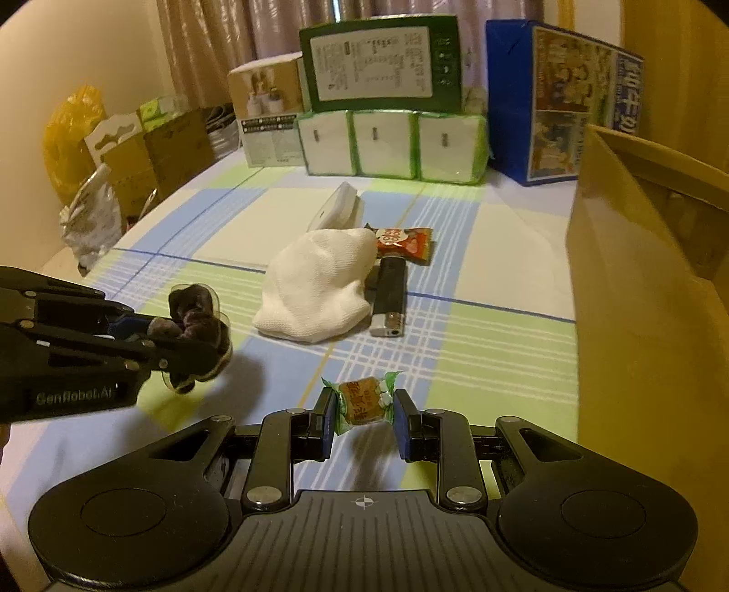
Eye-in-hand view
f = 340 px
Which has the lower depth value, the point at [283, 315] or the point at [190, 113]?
the point at [283, 315]
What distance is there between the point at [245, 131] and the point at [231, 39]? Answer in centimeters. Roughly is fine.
124 centimetres
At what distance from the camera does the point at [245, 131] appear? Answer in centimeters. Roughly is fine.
49 centimetres
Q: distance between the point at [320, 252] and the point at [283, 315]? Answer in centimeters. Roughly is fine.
5 centimetres
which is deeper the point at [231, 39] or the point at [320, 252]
the point at [231, 39]
